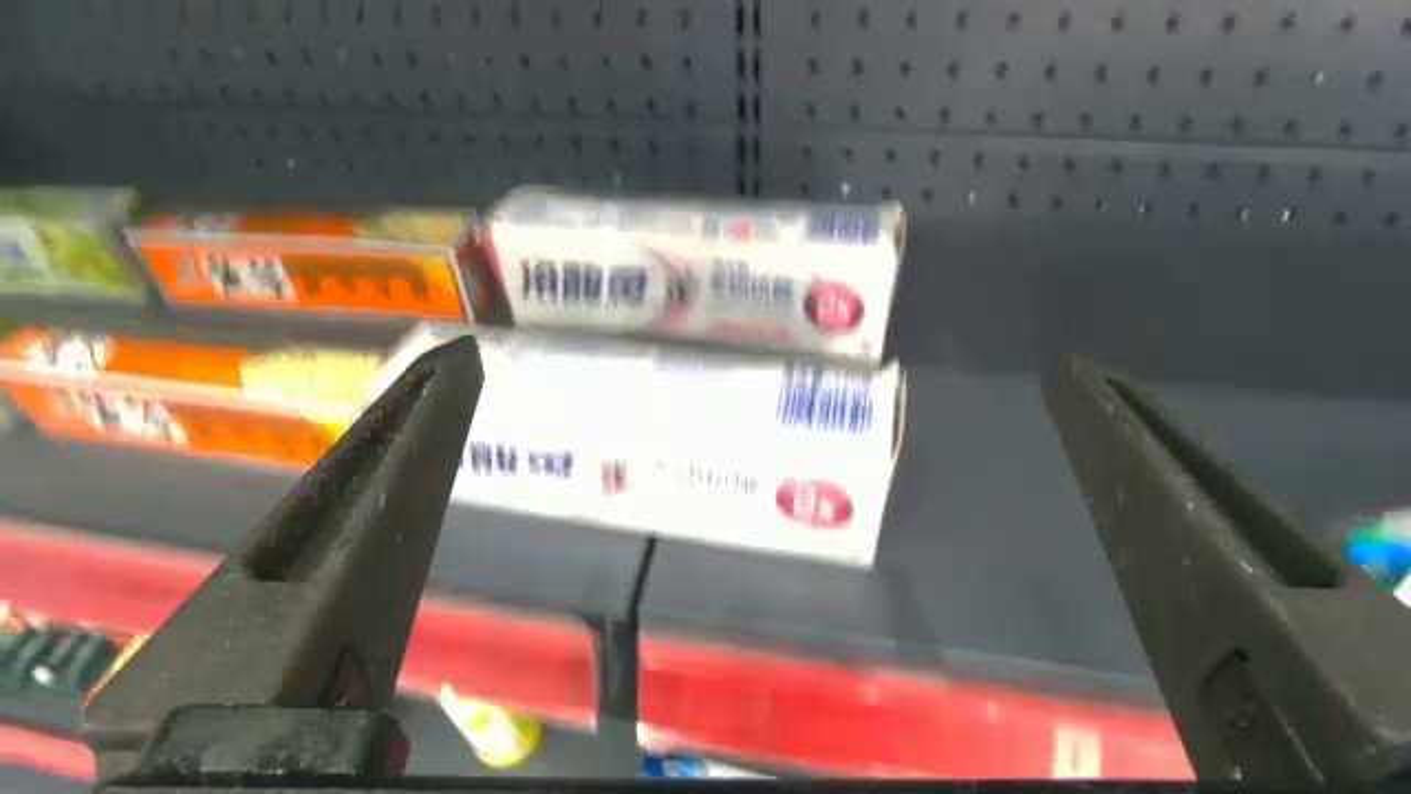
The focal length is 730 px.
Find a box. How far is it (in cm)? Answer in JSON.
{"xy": [761, 274], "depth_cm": 33.7}
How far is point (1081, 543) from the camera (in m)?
0.274
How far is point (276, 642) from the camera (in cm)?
7.2
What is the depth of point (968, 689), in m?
0.246
